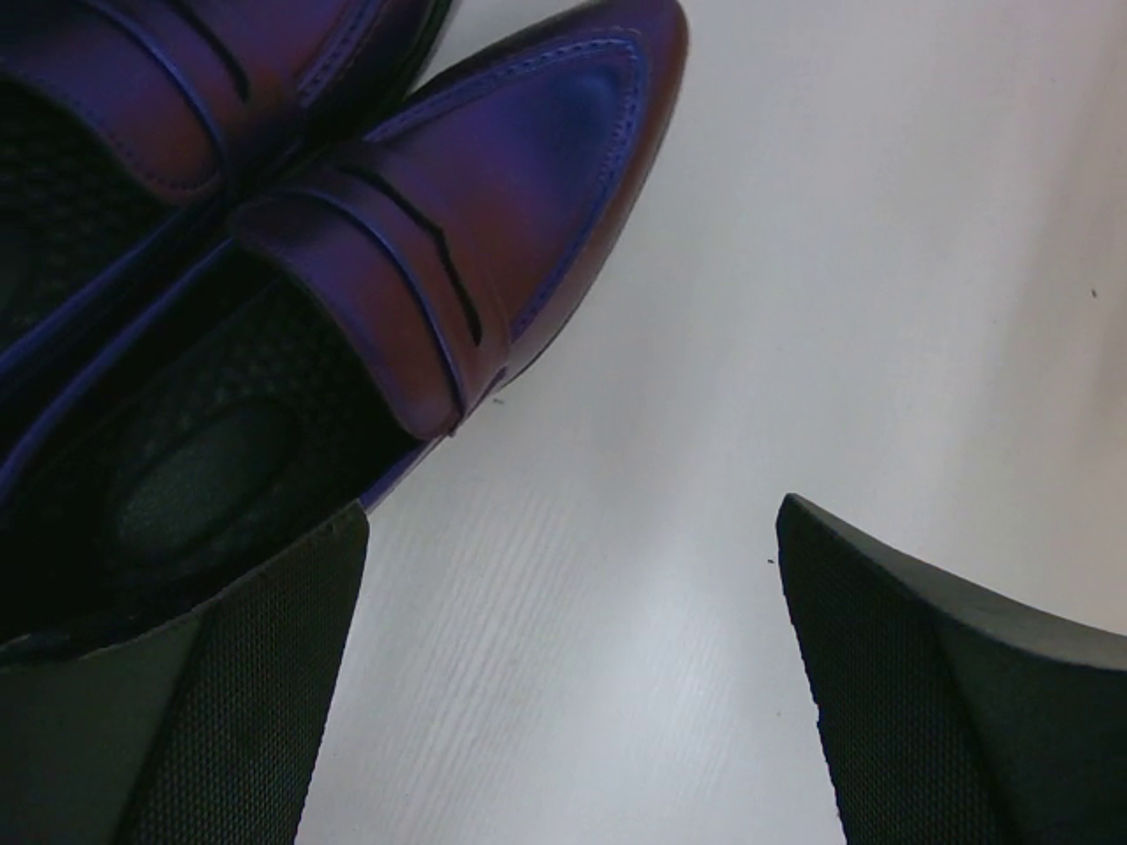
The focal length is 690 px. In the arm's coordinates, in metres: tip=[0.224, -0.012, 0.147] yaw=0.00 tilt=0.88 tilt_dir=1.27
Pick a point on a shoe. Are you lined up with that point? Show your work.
Shoe: at (400, 277)
Spot straight below the gripper: (453, 453)
Gap right in the image ~ -0.029 m
Gap up in the image ~ 0.056 m
Image right, in the arm's axes = (cos(yaw), sin(yaw)) = (cos(0.00), sin(0.00)) = (1.000, 0.000)
Image up, in the arm's axes = (-sin(yaw), cos(yaw)) = (0.000, 1.000)
Move = gap right * image right + gap up * image up = -0.029 * (1.000, 0.000) + 0.056 * (0.000, 1.000) = (-0.029, 0.056) m
Goal = tip + move = (0.224, -0.012) + (-0.029, 0.056) = (0.195, 0.044) m
Distance to move = sqrt((-0.029)**2 + 0.056**2) = 0.063 m
Lined up (within 0.02 m)? 0.063 >= 0.02, so no
